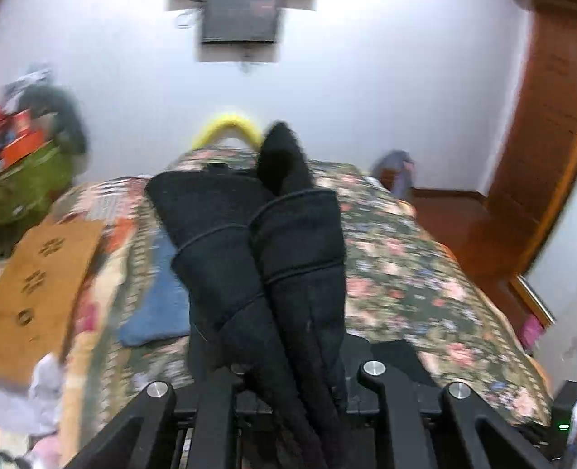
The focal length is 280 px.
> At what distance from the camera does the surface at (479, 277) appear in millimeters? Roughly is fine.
1260
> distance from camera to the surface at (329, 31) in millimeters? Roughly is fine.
1190
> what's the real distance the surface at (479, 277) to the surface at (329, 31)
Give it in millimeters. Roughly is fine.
1570
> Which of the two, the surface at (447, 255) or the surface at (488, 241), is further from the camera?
surface at (488, 241)
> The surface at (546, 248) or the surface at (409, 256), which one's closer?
surface at (409, 256)
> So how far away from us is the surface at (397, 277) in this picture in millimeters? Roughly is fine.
513
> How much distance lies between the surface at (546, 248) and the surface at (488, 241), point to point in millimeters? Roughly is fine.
577
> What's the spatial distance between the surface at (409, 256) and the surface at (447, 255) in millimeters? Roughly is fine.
108
